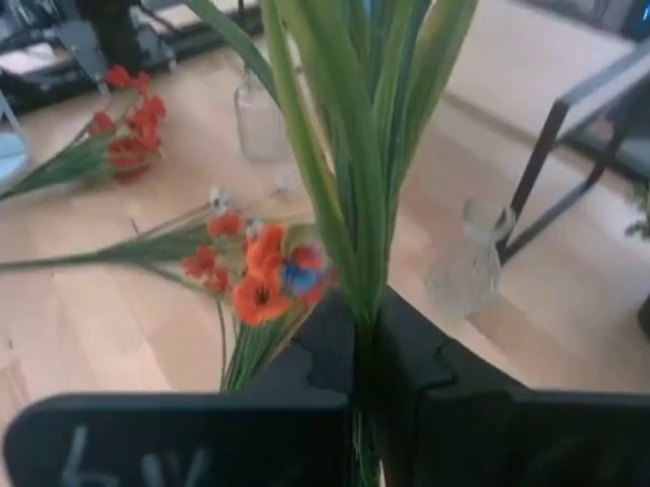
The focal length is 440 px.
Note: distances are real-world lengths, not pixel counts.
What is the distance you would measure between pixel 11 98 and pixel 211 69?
264 millimetres

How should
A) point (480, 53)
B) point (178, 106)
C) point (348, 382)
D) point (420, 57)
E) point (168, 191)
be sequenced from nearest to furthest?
point (348, 382) → point (420, 57) → point (480, 53) → point (168, 191) → point (178, 106)

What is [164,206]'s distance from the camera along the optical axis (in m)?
0.465

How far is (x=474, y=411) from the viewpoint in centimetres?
4.8

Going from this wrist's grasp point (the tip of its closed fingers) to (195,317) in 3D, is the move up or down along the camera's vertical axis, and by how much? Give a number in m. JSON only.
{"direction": "down", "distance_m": 0.047}

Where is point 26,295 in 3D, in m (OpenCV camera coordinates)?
(-0.276, 0.048, 0.390)

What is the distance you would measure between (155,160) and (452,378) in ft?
1.677

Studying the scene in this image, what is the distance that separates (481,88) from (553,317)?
0.206 meters

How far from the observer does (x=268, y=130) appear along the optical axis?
1.589 feet

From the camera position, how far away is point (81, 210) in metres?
0.458

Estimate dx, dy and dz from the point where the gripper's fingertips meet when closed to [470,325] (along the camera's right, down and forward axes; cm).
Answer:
(11.9, 5.3, 27.2)

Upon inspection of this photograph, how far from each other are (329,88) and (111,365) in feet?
1.123

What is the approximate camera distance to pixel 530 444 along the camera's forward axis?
37mm

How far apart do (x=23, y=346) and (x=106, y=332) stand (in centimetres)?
6.8

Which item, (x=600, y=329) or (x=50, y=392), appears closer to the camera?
(x=50, y=392)

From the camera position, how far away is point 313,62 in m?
0.086

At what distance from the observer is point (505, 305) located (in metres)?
0.395

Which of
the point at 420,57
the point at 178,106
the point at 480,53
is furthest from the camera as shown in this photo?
the point at 178,106

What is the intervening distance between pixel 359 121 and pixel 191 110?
0.542 metres

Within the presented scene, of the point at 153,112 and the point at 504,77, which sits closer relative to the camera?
the point at 504,77

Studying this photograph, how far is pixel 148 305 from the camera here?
387 mm

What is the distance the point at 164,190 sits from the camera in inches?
18.90

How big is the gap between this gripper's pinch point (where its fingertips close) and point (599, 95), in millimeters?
312

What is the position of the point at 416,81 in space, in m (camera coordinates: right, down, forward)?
(0.019, -0.035, 0.094)

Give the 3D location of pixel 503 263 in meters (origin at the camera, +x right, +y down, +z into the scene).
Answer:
(0.169, 0.019, 0.421)

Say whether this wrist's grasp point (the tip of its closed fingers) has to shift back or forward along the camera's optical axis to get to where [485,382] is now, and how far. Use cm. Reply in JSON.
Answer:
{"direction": "back", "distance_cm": 4.6}

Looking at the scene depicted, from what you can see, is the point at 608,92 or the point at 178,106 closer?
the point at 608,92
